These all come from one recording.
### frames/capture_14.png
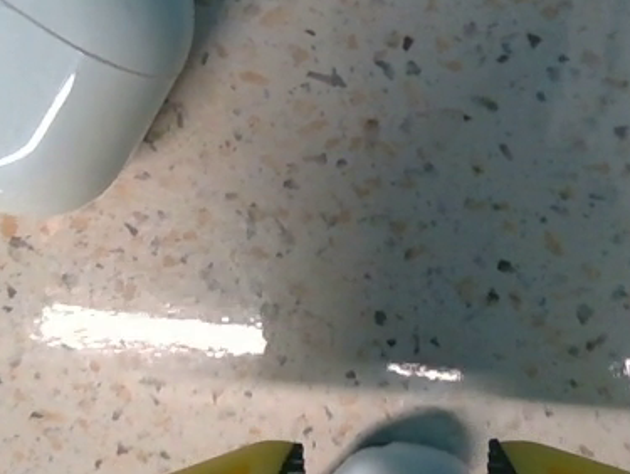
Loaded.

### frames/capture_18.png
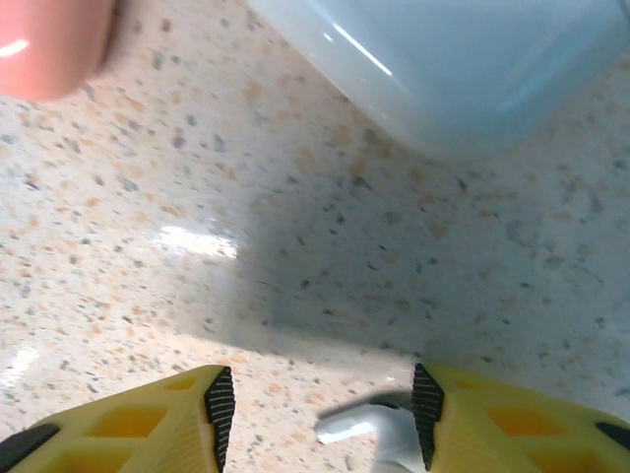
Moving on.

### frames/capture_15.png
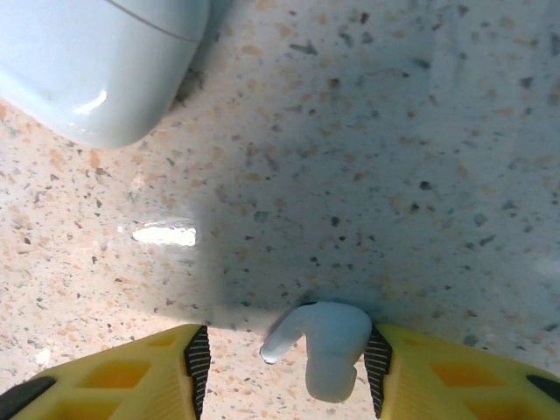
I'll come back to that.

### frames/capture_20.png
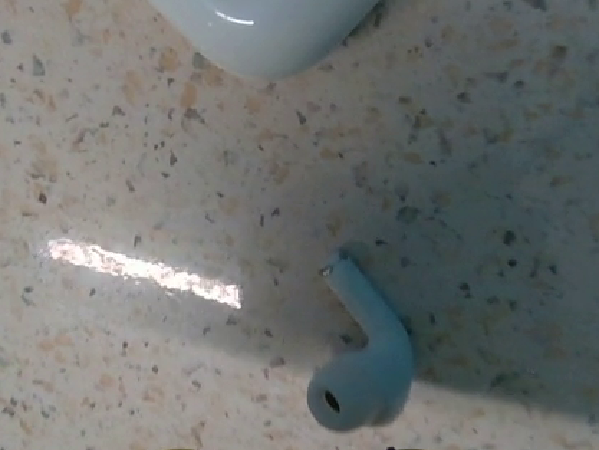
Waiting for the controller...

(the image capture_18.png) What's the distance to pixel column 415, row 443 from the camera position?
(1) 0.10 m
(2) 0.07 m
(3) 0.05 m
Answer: (1) 0.10 m
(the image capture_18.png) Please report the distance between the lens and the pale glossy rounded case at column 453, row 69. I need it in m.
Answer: 0.05 m
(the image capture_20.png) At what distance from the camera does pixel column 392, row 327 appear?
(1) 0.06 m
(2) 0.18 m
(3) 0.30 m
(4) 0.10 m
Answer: (4) 0.10 m
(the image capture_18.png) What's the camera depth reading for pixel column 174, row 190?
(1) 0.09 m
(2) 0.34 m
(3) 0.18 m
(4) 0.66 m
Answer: (1) 0.09 m
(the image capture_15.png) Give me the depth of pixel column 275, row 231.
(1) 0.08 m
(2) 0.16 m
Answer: (1) 0.08 m
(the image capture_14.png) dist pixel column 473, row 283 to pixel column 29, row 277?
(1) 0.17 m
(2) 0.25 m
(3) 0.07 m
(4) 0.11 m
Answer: (3) 0.07 m
